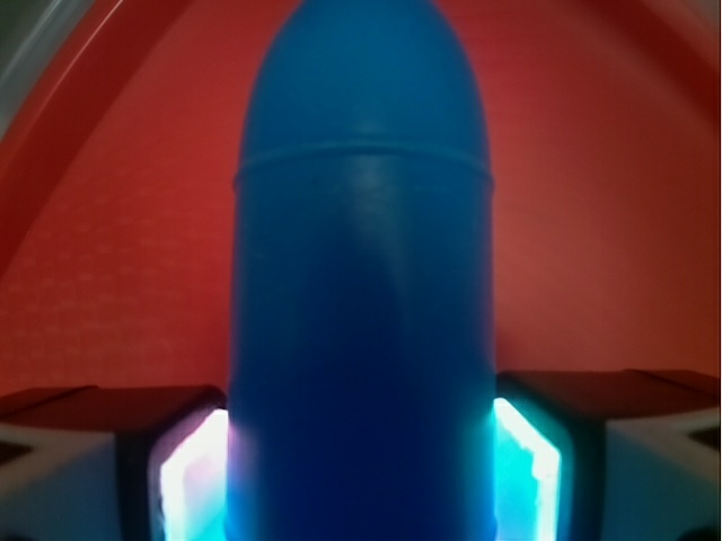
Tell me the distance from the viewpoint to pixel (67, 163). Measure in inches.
The distance from the camera to pixel (67, 163) is 5.4 in.
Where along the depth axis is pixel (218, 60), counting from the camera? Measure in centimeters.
The estimated depth of pixel (218, 60) from the camera is 13.4 cm.
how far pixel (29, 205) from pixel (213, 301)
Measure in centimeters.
Going straight from pixel (29, 205) to pixel (213, 301) covers 8.4 cm.
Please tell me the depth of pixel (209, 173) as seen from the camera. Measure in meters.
In this image, the depth of pixel (209, 173) is roughly 0.134 m.
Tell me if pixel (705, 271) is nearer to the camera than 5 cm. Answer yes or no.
no
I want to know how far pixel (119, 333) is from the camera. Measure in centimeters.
From the viewpoint of this photo, pixel (119, 333) is 13.7 cm away.
